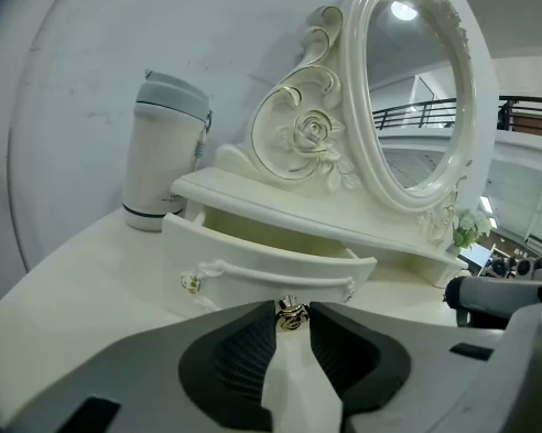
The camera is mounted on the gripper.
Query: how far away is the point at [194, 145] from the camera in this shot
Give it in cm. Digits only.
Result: 20.1
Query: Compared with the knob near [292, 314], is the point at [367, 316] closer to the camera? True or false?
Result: true
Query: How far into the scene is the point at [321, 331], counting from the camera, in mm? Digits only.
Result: 84
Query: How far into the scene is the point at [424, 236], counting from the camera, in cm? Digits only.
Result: 36.8
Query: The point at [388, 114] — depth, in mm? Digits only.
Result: 3394
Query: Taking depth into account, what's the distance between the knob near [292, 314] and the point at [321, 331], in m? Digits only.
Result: 0.021
